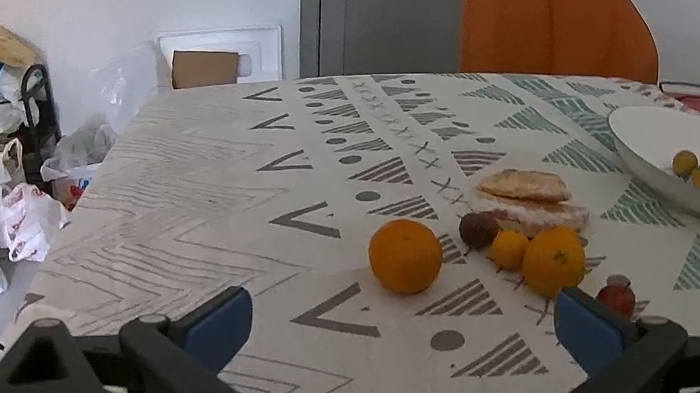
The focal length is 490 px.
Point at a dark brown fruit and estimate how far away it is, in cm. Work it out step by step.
Location: (477, 230)
Edge pixels: (461, 239), (497, 220)
Size in the image = sqrt((497 - 461)^2 + (239 - 220)^2) = 41 px
True size ≈ 2.7 cm
Depth = focal length * true size / size in the image = 490 * 2.7 / 41 = 32.3 cm
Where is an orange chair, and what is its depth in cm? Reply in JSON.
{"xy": [554, 18], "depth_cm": 92.7}
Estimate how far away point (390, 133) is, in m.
0.450
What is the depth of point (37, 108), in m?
1.353
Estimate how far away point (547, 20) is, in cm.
92.1
